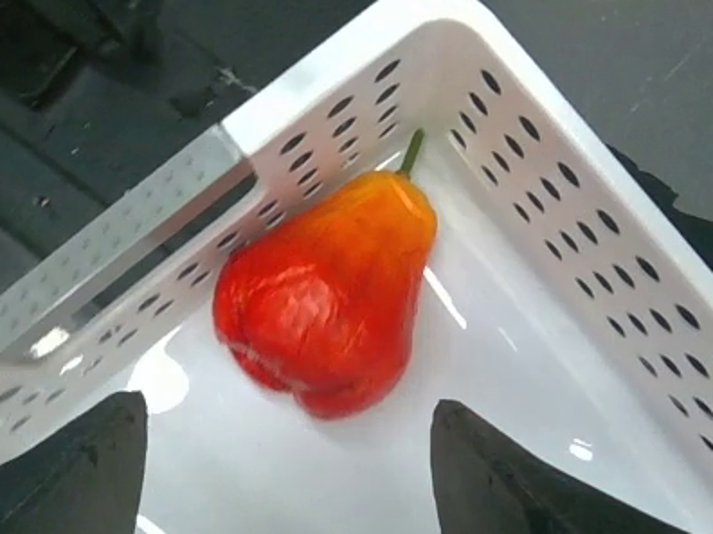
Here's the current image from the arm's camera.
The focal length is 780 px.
farther from camera: the spot at <424, 333> or the spot at <604, 275>? -> spot at <424, 333>
Check: the spot at <571, 259> nearer than 5.3 inches to camera? Yes or no? -> No.
Tell me the distance from the camera to the spot at <379, 60>. In inches, please. Round it. -> 7
Let me know whether the spot at <672, 382> is farther from the camera than 6 inches. Yes or no? -> Yes.
What distance separates the spot at <128, 53> from the camera, in inches? Round it. -> 11
Estimate how far the spot at <424, 333> lies from the spot at <379, 60> in the physical scene. In inches, please. Round it. -> 4
Determine whether the spot at <451, 279> is positioned at a distance of less than 4 inches from the camera. Yes or no? -> No.
